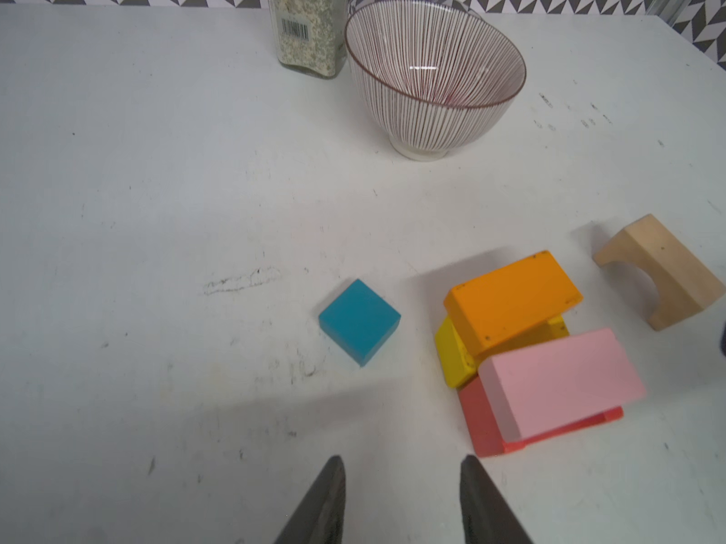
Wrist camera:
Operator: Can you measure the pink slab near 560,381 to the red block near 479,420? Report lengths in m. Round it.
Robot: 0.04 m
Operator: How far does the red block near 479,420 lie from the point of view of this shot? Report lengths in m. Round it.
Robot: The depth is 0.13 m.
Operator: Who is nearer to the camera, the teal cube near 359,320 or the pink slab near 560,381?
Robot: That's the pink slab.
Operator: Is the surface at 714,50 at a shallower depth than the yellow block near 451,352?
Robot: nope
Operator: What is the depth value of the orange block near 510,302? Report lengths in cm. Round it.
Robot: Maybe 13 cm.
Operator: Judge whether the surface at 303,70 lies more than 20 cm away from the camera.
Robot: yep
